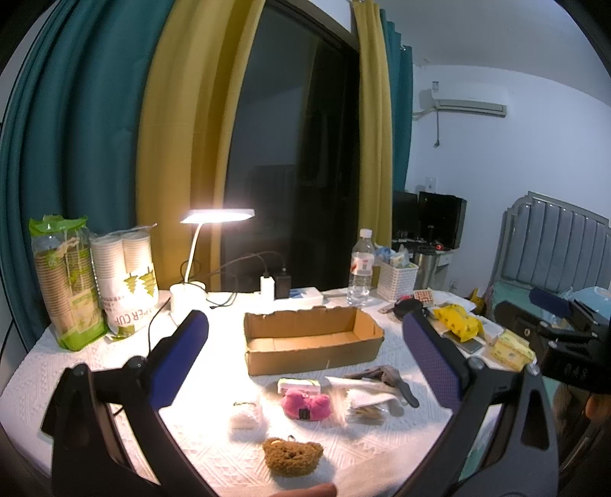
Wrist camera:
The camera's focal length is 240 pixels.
What's nearer the camera in this picture, pixel column 336, row 276 or pixel column 240, row 343?
Options: pixel column 240, row 343 | pixel column 336, row 276
pixel column 240, row 343

distance camera pixel column 408, row 382
Options: 7.0 inches | 14.1 inches | 3.5 inches | 1.7 inches
14.1 inches

For pixel column 467, row 78 and pixel column 165, row 291, whose distance to the camera is larger?
Options: pixel column 467, row 78 | pixel column 165, row 291
pixel column 467, row 78

Is pixel column 467, row 269 farther from the camera than pixel column 260, row 100, or is it the other way around?
Options: pixel column 260, row 100 | pixel column 467, row 269
pixel column 467, row 269

Find the distance between pixel column 467, row 78 and pixel column 240, row 343.
Options: 215.7 inches | 109.8 inches | 832.2 inches | 423.7 inches
109.8 inches

